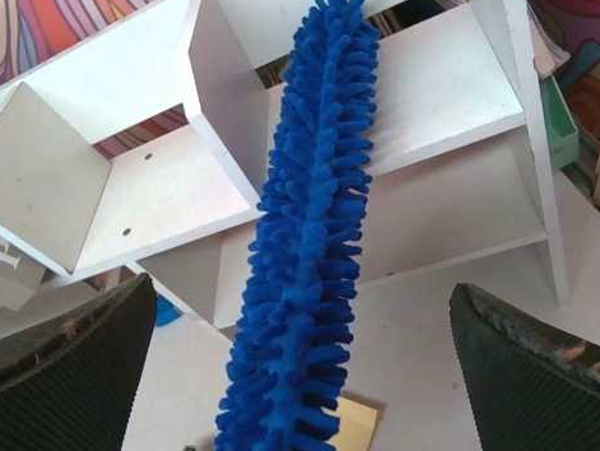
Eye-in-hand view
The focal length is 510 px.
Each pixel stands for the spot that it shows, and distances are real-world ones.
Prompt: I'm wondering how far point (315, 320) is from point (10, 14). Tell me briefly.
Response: That's roughly 65.2 cm.

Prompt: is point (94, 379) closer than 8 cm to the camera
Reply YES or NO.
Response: NO

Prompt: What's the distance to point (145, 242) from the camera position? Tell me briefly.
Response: Maybe 40.6 cm.

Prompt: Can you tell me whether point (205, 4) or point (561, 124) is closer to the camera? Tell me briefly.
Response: Point (205, 4), it seems.

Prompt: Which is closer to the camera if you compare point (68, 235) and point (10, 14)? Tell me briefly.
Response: Point (68, 235), it seems.

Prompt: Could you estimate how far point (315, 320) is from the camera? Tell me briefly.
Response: That's 26.6 cm.

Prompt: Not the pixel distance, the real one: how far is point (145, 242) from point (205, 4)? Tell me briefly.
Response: Around 18.6 cm.

